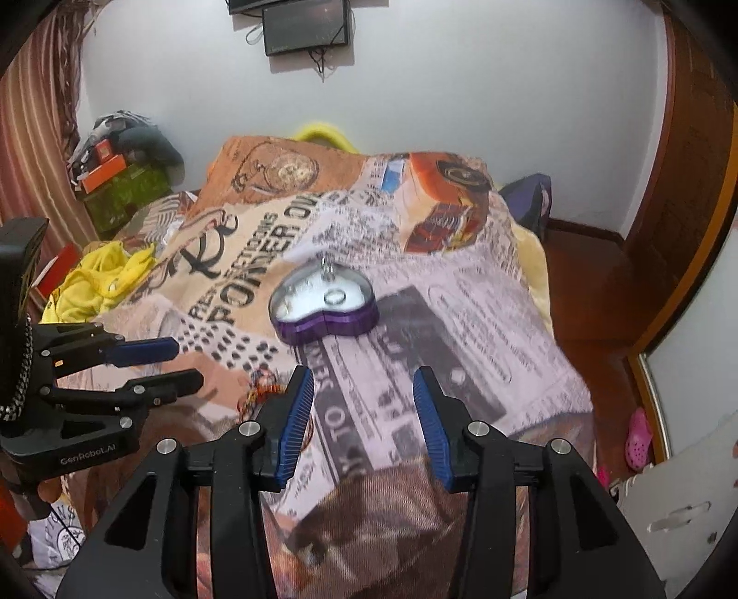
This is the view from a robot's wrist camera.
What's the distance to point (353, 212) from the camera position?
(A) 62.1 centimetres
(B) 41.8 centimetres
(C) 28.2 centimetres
B
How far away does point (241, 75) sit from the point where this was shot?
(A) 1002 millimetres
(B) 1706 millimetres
A
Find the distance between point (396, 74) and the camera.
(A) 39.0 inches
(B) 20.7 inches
A
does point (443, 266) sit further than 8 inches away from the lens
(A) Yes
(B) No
A
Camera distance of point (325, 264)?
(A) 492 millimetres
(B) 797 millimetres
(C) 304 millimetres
C
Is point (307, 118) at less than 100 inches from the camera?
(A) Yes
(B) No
A
